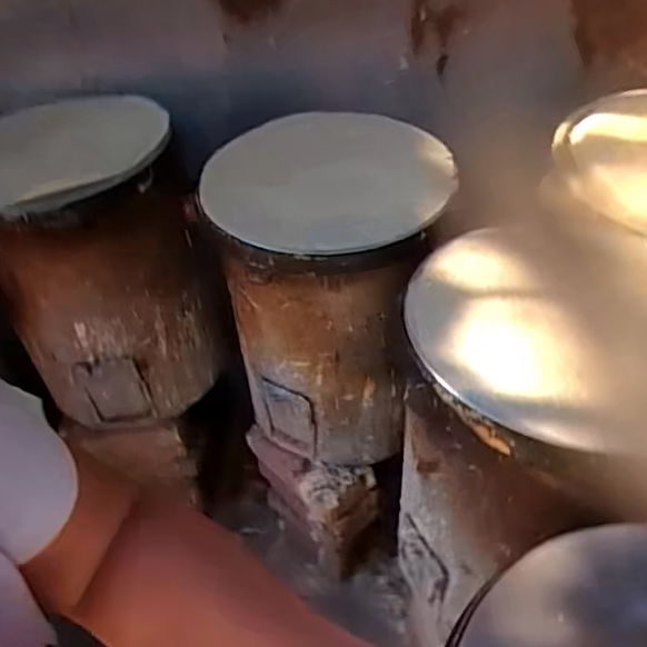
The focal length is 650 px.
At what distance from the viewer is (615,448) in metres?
0.603

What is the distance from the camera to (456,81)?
132.9 cm

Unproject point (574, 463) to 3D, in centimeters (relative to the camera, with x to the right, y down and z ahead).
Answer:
(23.8, 13.2, 61.9)

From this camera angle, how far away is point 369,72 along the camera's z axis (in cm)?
131.6

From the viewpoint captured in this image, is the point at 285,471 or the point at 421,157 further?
the point at 285,471

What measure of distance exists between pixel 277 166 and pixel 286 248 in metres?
0.212

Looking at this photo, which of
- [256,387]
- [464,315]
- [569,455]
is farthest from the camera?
[256,387]

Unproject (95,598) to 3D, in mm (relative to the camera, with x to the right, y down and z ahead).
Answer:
(-120, 145, 343)

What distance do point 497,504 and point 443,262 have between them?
0.294 m

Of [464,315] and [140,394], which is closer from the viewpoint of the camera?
[464,315]

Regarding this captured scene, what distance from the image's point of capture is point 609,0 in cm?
117.0

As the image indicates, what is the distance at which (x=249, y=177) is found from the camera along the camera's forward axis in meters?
1.018

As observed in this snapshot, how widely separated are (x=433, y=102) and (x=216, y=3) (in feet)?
1.567

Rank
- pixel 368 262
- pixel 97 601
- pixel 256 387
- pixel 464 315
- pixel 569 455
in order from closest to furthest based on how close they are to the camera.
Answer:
pixel 97 601 < pixel 569 455 < pixel 464 315 < pixel 368 262 < pixel 256 387

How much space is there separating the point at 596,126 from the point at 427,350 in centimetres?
60.0

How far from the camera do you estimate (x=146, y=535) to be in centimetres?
36.4

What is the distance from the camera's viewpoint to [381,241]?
872mm

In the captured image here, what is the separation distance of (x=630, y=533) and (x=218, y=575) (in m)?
0.389

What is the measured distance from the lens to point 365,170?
0.978 m

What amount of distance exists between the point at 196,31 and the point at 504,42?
2.037 feet

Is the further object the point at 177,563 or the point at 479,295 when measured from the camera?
the point at 479,295

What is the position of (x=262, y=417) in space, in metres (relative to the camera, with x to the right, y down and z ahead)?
(-0.112, 0.174, 1.208)

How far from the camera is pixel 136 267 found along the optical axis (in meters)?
1.035
